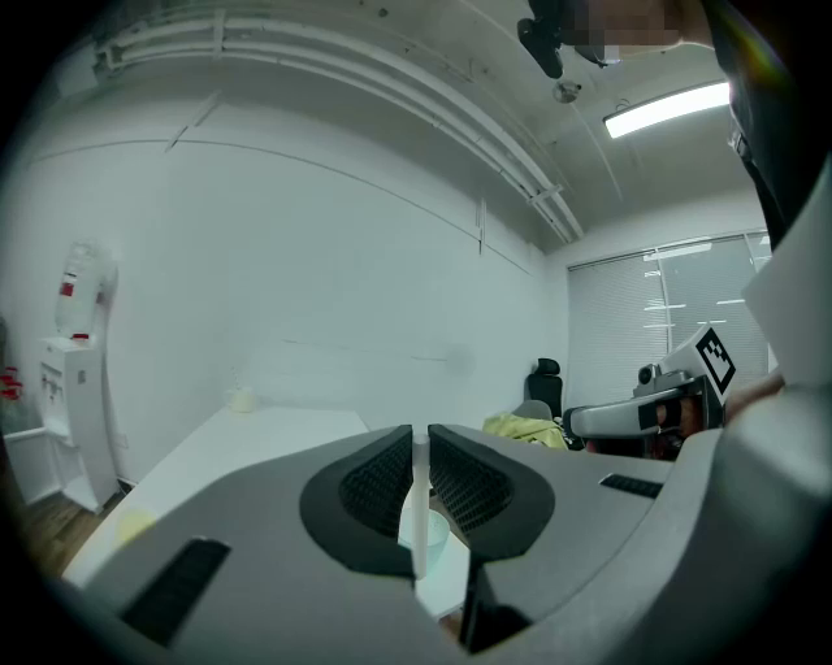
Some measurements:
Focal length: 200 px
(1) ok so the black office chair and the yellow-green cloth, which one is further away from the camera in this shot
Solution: The black office chair
